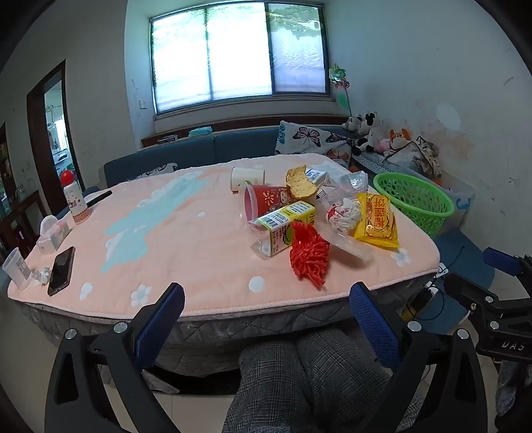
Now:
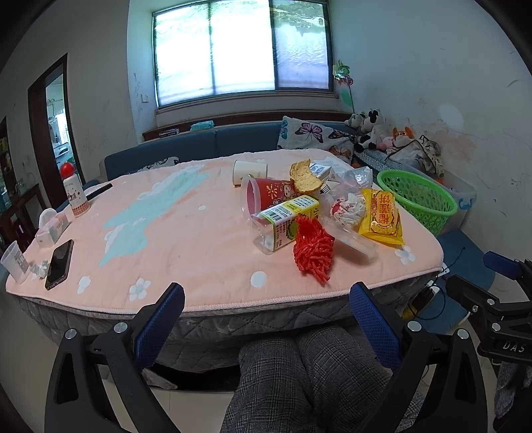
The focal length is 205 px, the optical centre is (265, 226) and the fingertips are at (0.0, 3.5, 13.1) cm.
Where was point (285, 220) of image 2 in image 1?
[281, 226]
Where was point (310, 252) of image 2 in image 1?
[305, 257]
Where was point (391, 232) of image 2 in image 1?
[386, 235]
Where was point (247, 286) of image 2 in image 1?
[246, 291]
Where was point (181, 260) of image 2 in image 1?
[182, 266]
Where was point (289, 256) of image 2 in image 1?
[285, 261]
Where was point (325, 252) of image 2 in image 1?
[320, 256]
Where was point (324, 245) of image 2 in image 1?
[319, 250]
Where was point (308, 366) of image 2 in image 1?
[307, 368]
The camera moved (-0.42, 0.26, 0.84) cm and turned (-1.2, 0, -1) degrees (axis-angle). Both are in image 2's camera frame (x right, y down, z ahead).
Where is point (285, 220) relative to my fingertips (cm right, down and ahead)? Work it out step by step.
In image 1: (281, 226)
Lens distortion: small
With the camera's turn undone = (281, 226) rotated by (1.2, 0, 1) degrees = (281, 222)
Shift in x = 281 - 285 = -4 px, too small to triangulate
Estimated depth ~ 28.9 cm
Right of the camera = (x - centre x) * depth / focal length = (285 - 265) * 28.9 / 205 = 2.8 cm
Down from the camera = (y - centre y) * depth / focal length = (220 - 226) * 28.9 / 205 = -0.8 cm
Offset = (right, down, depth) - fingertips = (2.8, -0.8, 28.9) - (0.0, 3.5, 13.1) = (2.8, -4.3, 15.8) cm
Between the fingers? no
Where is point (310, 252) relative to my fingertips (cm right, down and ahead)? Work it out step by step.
In image 1: (305, 257)
Lens distortion: small
With the camera's turn undone = (305, 257) rotated by (1.2, 0, 1) degrees = (304, 253)
Shift in x = 304 - 310 = -6 px, too small to triangulate
Estimated depth ~ 24.3 cm
Right of the camera ~ 5.5 cm
Down from the camera ~ 3.2 cm
Offset = (right, down, depth) - fingertips = (5.5, 3.2, 24.3) - (0.0, 3.5, 13.1) = (5.5, -0.3, 11.2) cm
Between the fingers? no
